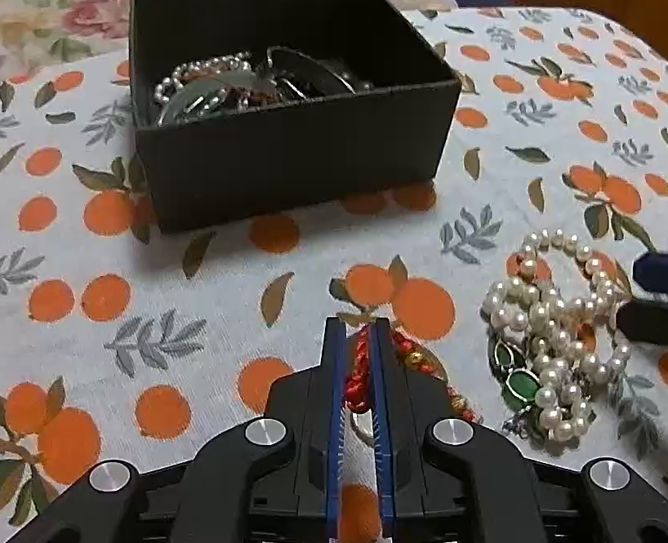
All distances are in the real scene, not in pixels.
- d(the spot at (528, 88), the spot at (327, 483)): 29.0 centimetres.
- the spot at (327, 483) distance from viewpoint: 7.8 centimetres.
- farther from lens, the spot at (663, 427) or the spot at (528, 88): The spot at (528, 88).
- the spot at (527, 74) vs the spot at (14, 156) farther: The spot at (527, 74).
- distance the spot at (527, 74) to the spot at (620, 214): 12.7 centimetres.
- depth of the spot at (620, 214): 23.0 centimetres.
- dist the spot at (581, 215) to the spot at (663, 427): 11.2 centimetres.
